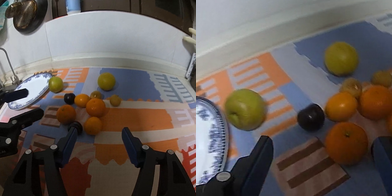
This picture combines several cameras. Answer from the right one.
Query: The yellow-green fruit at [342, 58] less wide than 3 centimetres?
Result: Nope
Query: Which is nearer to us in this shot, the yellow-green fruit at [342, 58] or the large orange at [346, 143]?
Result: It looks like the large orange is nearer.
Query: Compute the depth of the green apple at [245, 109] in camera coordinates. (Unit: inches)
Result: That's 7.7 inches.
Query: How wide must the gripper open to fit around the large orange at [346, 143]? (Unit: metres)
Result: About 0.041 metres across.
